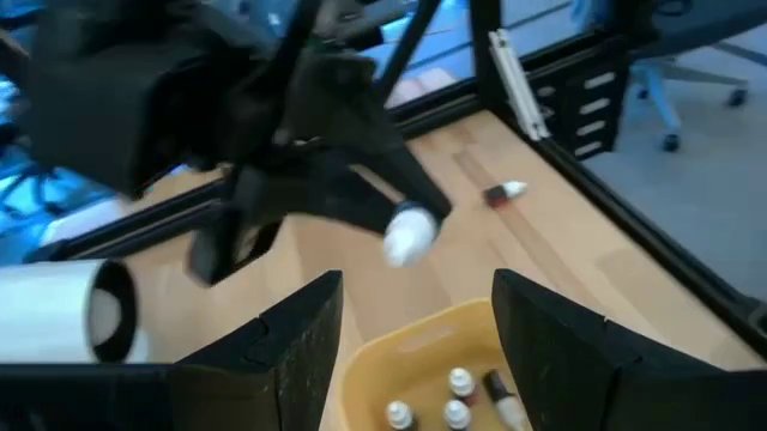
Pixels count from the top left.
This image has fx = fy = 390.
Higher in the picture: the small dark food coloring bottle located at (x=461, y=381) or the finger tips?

the finger tips

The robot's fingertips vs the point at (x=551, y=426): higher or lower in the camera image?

higher

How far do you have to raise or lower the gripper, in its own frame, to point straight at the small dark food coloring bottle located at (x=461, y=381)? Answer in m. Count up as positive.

-0.157

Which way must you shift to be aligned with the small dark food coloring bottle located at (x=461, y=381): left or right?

right

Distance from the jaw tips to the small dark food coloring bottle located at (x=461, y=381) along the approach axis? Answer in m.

0.134

